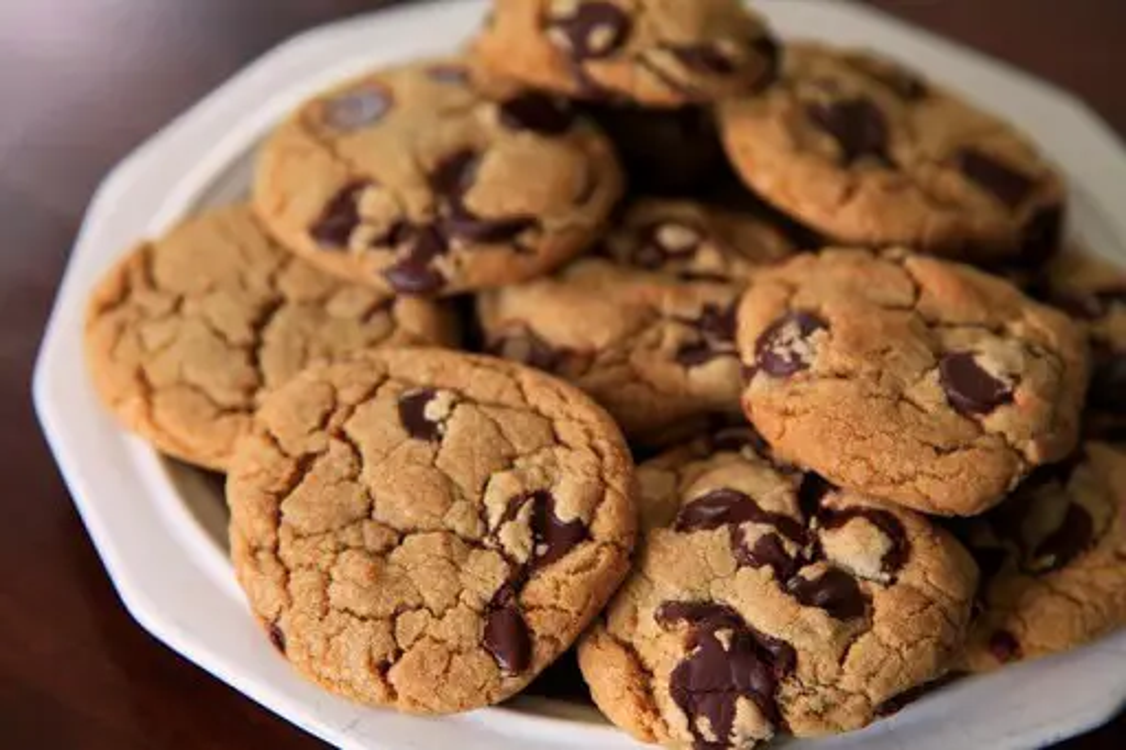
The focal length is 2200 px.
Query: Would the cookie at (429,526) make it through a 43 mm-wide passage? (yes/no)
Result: no
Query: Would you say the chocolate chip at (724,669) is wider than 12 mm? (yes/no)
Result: yes
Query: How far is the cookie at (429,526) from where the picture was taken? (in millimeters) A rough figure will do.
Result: 402 mm
